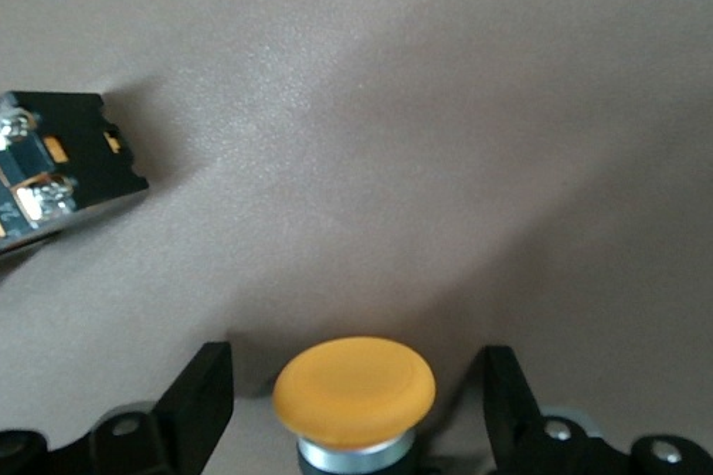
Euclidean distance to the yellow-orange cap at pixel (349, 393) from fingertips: 3.7cm
